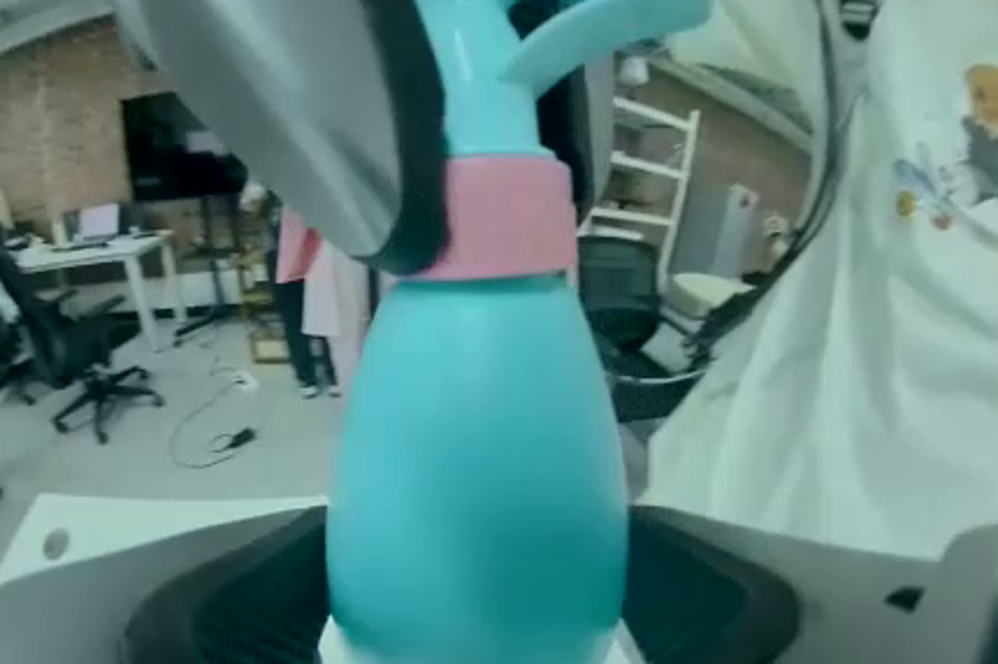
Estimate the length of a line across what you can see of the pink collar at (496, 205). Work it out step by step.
True size ≈ 1.7 cm
Endpoints: (496, 156), (496, 277)
Apparent size = 277 − 156 = 121 px
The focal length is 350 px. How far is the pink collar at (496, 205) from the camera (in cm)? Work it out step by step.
Distance from the camera = focal length × true size ÷ apparent size = 350 × 1.7 ÷ 121 = 4.9 cm
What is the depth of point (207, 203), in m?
2.09
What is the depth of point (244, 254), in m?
2.12
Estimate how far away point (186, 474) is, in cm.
126.7
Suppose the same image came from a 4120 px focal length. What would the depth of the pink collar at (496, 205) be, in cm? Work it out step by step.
Distance from the camera = focal length × true size ÷ apparent size = 4120 × 1.7 ÷ 121 = 57.9 cm
